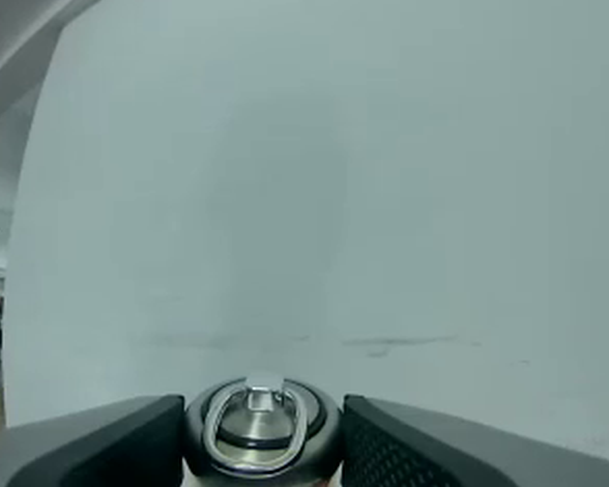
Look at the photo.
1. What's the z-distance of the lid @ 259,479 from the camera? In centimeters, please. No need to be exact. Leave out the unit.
7
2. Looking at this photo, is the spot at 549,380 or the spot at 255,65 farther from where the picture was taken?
spot at 255,65
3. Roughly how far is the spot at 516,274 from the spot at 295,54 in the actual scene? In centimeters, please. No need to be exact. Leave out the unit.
47
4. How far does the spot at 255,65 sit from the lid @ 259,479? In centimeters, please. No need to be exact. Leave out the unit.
59
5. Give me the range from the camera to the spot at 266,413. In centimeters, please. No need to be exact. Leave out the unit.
8
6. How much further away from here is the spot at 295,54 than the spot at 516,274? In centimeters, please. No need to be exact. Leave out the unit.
15
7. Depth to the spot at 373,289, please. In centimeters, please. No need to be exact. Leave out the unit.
39
